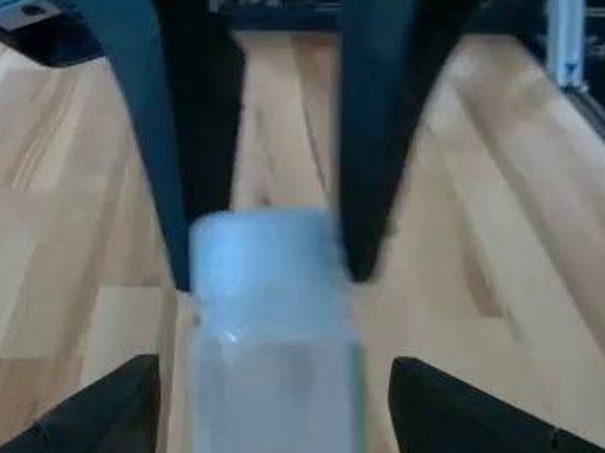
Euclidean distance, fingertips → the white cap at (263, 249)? 1.1 in
